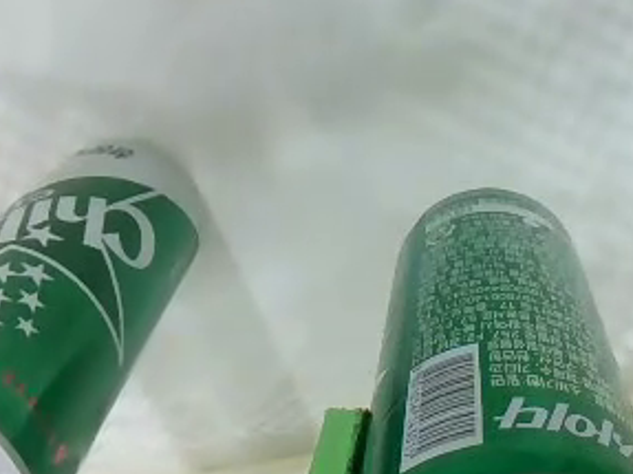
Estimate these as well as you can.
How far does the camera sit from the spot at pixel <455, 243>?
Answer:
Approx. 6.8 inches
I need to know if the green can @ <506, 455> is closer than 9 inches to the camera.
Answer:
Yes
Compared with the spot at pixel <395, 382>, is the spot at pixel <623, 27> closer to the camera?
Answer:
No
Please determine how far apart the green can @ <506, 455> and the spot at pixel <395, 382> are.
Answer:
Approx. 1.4 inches
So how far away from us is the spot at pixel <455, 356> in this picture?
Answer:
Approx. 5.1 inches
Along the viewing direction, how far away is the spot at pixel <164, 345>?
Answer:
Approx. 10.7 inches
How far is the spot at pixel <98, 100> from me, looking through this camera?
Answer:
Approx. 9.5 inches
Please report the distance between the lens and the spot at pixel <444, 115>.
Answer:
Approx. 9.0 inches
